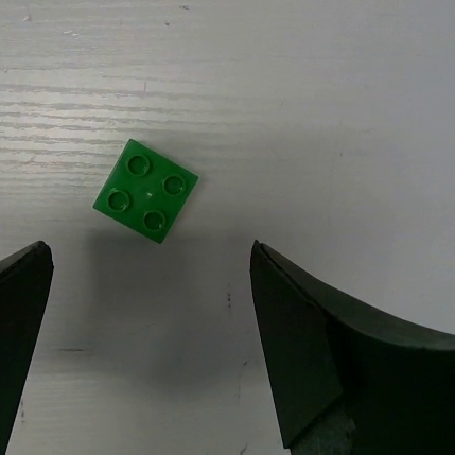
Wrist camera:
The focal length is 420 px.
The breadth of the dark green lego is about 3.1 cm.
